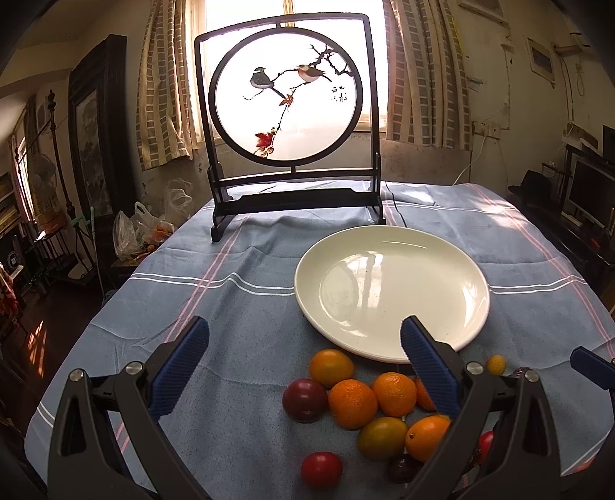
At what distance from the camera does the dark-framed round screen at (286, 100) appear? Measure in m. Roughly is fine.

It's 0.38 meters away.

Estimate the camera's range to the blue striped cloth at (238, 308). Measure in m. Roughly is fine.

Approximately 0.29 meters.

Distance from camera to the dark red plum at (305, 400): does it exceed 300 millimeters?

no

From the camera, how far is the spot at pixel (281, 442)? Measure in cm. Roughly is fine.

It's about 15 centimeters away.

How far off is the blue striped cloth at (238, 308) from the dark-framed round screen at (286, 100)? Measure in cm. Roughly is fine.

Just about 38 centimeters.

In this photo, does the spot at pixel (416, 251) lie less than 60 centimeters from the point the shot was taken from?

yes

